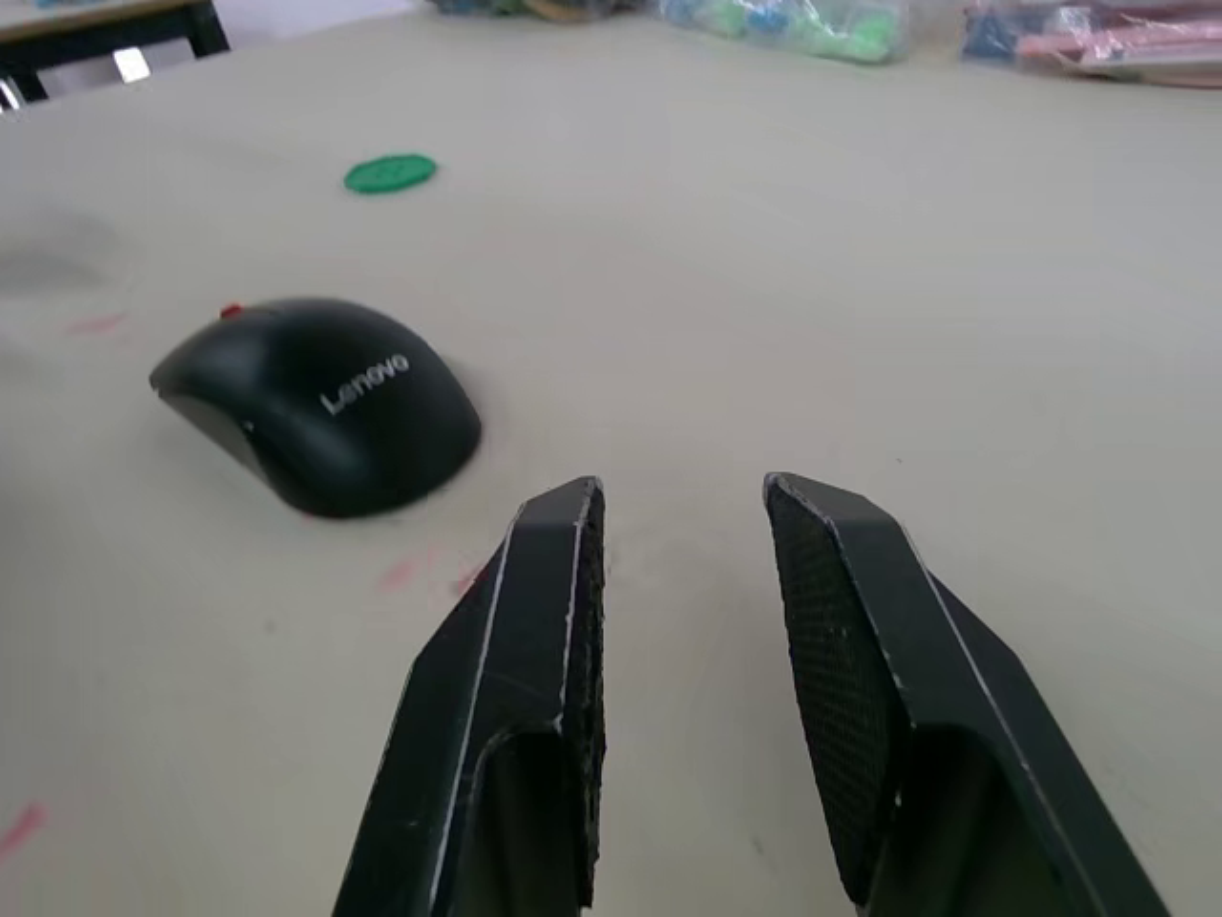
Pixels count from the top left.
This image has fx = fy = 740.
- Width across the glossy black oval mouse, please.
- 2.3 inches
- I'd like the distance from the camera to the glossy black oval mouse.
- 7.8 inches
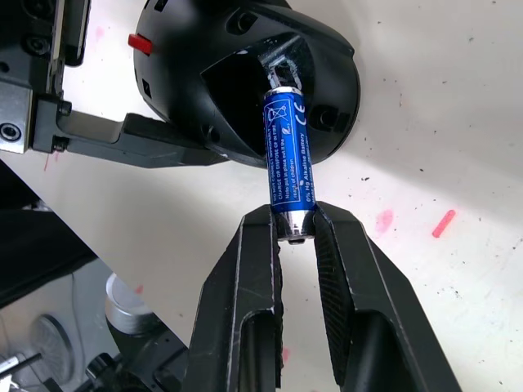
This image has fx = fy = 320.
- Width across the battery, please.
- 0.5 inches
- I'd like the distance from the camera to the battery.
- 3.8 inches
